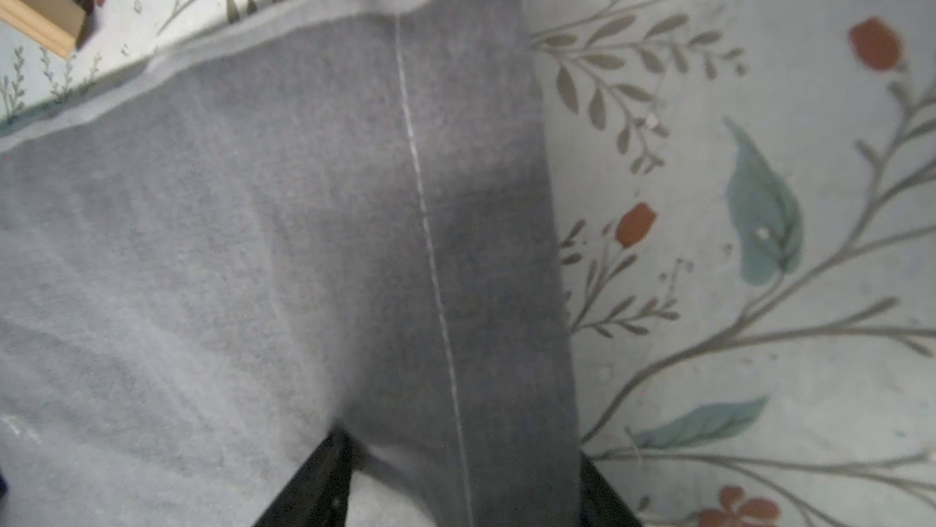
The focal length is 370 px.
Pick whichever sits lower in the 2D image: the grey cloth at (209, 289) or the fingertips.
the fingertips
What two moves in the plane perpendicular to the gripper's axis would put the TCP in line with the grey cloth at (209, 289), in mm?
left by 61 millimeters, up by 39 millimeters
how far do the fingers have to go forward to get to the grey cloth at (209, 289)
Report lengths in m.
0.014 meters
